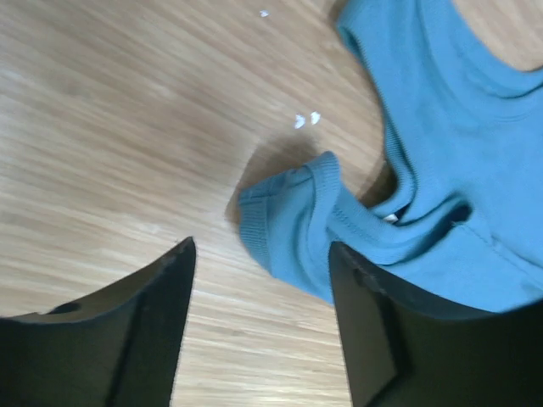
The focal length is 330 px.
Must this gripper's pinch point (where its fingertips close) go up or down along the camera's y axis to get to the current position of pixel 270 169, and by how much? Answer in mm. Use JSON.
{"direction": "up", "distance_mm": 40}

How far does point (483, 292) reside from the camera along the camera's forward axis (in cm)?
31.8

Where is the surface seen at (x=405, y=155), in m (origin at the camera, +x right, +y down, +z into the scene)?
(0.091, -0.034, 0.226)

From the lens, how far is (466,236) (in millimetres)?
264

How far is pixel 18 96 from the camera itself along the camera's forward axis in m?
0.14

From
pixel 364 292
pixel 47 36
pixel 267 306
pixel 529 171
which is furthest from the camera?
pixel 529 171

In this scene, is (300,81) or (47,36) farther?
(300,81)

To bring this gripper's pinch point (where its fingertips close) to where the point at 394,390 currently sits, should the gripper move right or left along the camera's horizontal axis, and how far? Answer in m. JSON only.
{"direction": "right", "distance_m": 0.032}

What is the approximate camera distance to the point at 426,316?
62mm

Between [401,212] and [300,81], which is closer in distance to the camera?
[300,81]

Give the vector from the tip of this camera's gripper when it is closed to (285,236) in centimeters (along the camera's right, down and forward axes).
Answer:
(1.1, 0.0, 4.2)

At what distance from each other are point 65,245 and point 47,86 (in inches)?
3.08

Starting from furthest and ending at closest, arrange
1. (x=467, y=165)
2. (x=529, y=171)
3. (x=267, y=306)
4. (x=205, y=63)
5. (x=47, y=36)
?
(x=529, y=171)
(x=467, y=165)
(x=267, y=306)
(x=205, y=63)
(x=47, y=36)

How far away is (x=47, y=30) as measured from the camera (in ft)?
0.46

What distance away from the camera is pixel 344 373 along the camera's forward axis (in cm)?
29.6

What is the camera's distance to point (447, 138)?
245 mm

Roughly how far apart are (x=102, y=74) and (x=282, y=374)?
0.797 ft

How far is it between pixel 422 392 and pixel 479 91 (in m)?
0.25

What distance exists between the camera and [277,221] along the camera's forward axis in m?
0.19

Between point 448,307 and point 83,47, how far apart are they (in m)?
0.17

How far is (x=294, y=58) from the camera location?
18.4 cm

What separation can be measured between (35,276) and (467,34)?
0.985ft

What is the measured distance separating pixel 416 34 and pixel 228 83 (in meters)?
0.12

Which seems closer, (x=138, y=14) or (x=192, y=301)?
(x=138, y=14)

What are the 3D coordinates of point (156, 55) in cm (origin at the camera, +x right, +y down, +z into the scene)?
(-5.5, -7.2, 15.8)

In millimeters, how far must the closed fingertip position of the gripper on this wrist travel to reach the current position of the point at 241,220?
52

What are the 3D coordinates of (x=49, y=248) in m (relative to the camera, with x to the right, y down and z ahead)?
(-0.114, 0.022, 0.168)
